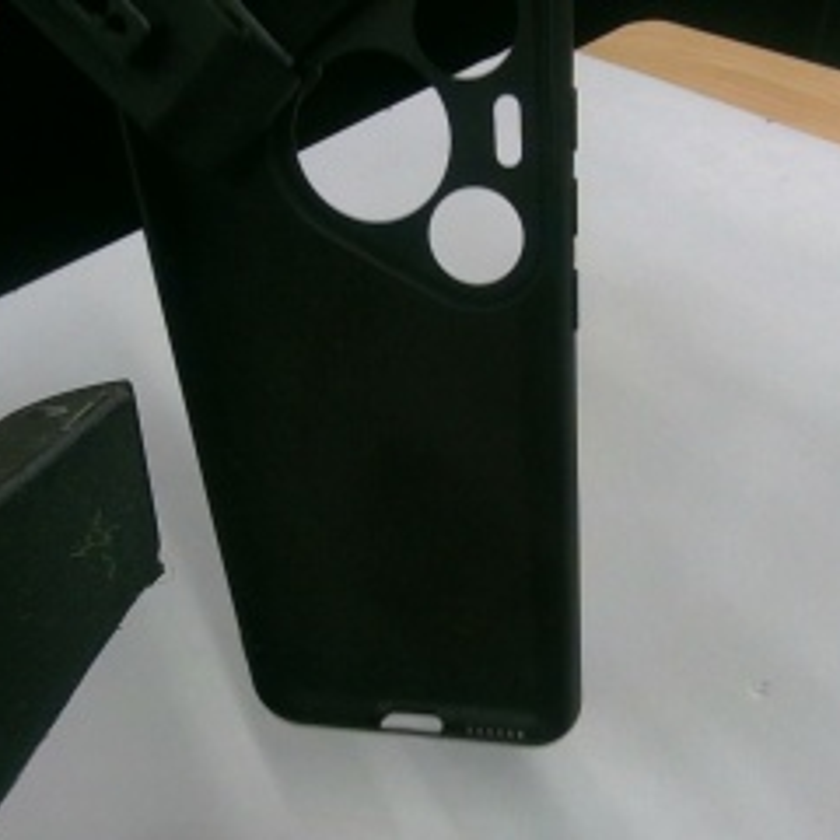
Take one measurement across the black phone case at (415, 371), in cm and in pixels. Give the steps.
Physical span: about 7.6 cm
Edge pixels: (183, 375), (572, 369)
Apparent span = sqrt((572 - 183)^2 + (375 - 369)^2) = 389 px
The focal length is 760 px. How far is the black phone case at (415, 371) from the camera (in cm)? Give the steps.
Distance = focal length * physical span / apparent span = 760 * 7.6 / 389 = 14.8 cm
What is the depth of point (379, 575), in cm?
16.3
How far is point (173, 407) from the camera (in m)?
0.34
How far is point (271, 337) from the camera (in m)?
0.14
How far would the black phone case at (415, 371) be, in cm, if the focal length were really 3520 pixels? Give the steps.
Distance = focal length * physical span / apparent span = 3520 * 7.6 / 389 = 68.8 cm
